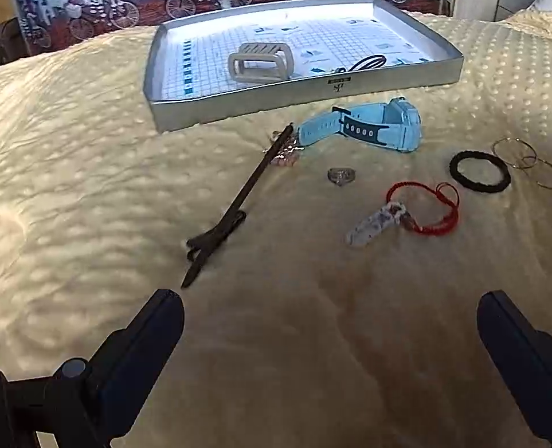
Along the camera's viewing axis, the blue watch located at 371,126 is 281 mm out.
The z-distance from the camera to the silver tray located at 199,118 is 313 mm.
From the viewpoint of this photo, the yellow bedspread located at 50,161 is 263 mm away.
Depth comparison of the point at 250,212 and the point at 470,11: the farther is the point at 470,11.
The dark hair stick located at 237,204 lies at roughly 241 mm from the camera.
